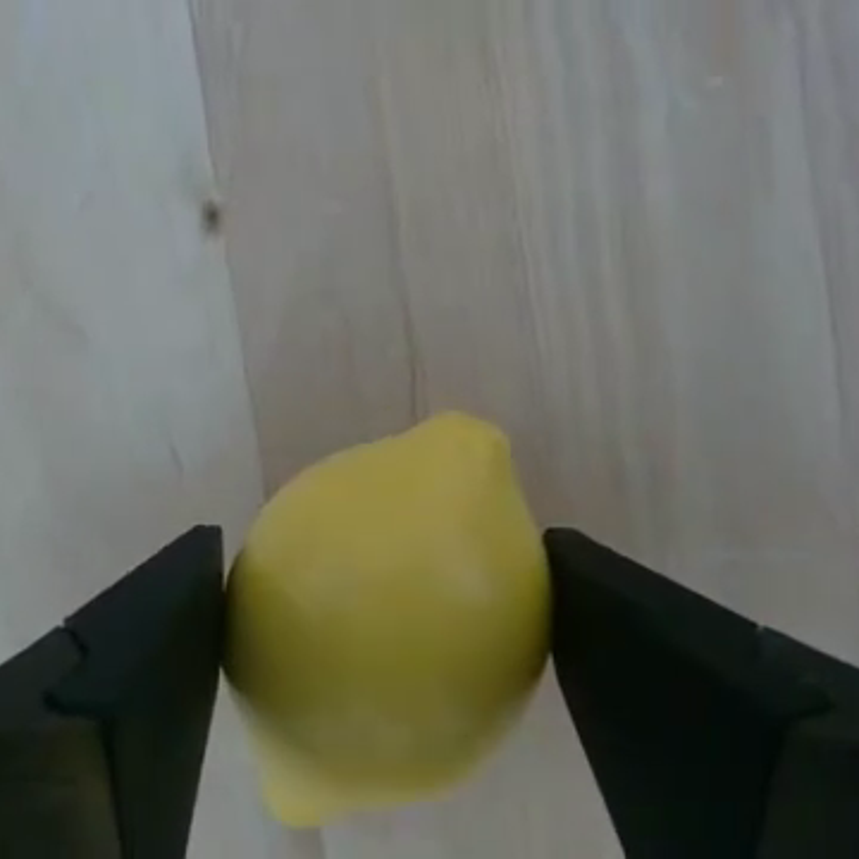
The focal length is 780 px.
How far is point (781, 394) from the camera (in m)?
0.120
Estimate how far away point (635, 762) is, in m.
0.083
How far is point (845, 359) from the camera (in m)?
0.119
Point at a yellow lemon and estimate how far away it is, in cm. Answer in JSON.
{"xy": [392, 600], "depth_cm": 8.3}
